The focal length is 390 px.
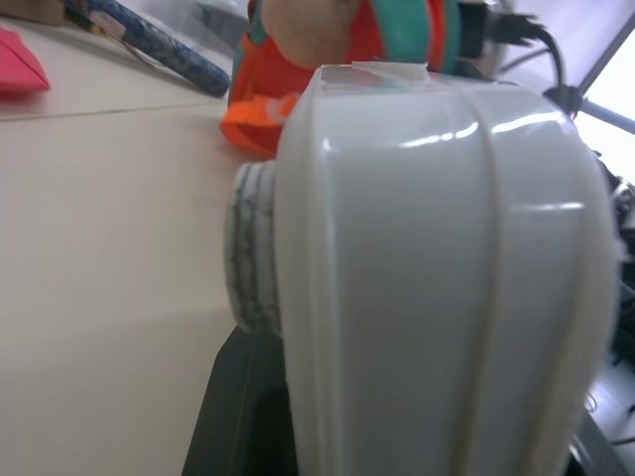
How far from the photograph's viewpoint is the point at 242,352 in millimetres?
65

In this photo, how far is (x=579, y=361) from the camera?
0.053 metres

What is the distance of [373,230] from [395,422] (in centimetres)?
2.7

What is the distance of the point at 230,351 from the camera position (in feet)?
0.218

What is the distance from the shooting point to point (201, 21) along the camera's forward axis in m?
0.529

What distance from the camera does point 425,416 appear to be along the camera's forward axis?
0.179 ft

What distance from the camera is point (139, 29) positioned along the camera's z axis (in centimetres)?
45.8

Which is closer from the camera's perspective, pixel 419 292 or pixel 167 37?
pixel 419 292

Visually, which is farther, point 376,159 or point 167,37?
point 167,37

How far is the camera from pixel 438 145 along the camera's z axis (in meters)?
0.055

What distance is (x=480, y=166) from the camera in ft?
0.176

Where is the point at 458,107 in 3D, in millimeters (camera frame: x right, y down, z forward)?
(22, -20, 60)

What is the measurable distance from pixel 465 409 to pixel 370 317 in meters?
0.020

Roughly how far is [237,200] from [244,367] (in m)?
0.027

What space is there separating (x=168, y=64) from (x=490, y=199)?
1.674 feet

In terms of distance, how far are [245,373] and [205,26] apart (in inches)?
23.17

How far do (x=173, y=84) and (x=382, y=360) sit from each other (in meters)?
0.463

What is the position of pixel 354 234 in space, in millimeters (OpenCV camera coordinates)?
(5, -1, 50)

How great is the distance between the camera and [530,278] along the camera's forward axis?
5.1 cm

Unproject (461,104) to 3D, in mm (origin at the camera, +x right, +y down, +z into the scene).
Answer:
(22, -21, 60)
